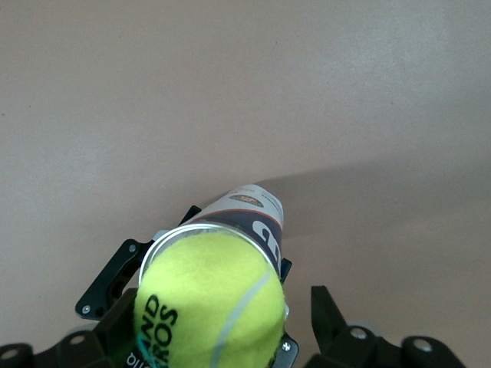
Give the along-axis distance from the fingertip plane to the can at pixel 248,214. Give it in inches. 0.8 inches
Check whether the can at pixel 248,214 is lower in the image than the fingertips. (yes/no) no
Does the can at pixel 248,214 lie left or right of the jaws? right
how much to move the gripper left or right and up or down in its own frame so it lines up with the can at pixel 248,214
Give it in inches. 0.5 inches right, 1.6 inches up
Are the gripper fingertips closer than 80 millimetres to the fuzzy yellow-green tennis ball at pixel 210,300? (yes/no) yes
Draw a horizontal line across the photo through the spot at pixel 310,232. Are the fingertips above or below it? below
